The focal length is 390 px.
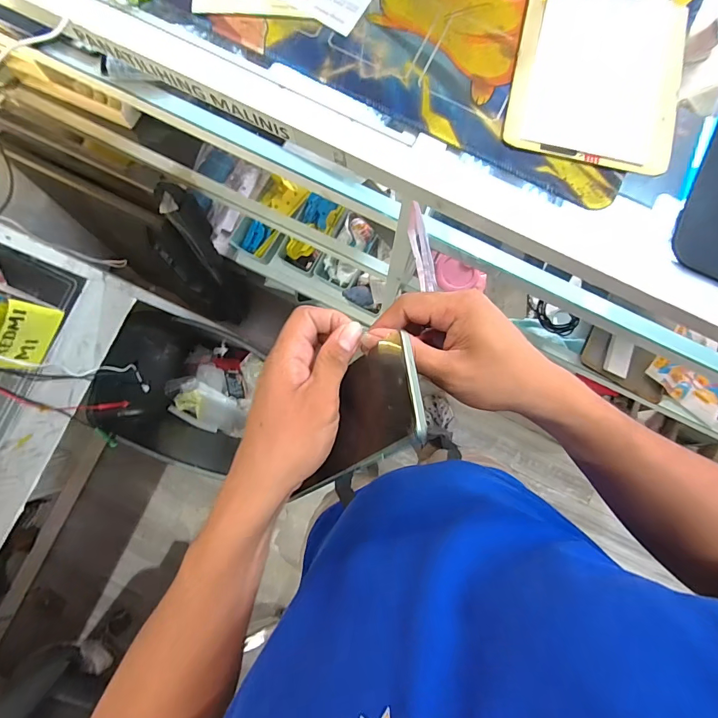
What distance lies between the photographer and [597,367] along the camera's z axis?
0.752 metres

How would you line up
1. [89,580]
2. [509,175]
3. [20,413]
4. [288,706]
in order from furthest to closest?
[89,580] → [20,413] → [509,175] → [288,706]

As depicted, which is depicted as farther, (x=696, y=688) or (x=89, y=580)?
(x=89, y=580)

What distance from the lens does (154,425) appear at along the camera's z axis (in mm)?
1146

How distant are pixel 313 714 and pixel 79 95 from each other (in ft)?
3.420

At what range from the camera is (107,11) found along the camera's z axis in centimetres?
33.7

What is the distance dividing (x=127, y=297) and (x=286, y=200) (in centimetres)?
48.7

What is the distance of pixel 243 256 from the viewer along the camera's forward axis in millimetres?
1081

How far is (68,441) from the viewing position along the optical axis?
1.174 m

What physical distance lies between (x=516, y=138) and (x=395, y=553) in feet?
1.101

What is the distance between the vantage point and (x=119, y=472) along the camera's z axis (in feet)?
4.709

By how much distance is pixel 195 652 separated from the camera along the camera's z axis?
25.8 cm

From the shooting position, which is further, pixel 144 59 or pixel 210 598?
pixel 144 59

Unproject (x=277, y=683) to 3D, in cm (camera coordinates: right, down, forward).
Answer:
(-4.0, 16.4, 20.1)

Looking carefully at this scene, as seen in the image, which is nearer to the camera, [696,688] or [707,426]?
[696,688]

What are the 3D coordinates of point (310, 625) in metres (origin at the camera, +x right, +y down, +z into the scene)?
(-0.026, 0.148, 0.220)

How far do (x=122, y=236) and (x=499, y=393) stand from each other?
85.6 centimetres

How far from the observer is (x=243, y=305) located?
1.327m

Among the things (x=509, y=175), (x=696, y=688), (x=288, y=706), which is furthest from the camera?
(x=509, y=175)

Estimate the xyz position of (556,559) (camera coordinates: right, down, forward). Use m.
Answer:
(0.118, 0.119, 0.229)

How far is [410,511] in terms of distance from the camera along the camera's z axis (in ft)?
1.018

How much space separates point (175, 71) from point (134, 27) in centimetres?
4.7

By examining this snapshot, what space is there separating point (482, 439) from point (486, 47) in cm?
115.8
